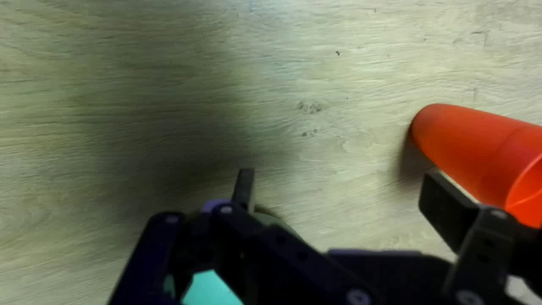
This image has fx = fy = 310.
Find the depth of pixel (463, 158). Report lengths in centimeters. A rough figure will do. Maybe 26 centimetres.
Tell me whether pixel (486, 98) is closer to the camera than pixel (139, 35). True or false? False
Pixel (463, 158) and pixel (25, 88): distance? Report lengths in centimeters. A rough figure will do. Straight line: 35 centimetres.
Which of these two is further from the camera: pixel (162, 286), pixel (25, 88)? My answer is pixel (25, 88).
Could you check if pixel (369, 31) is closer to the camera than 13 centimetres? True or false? False
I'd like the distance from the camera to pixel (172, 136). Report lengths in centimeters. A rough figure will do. Its depth is about 28 centimetres.
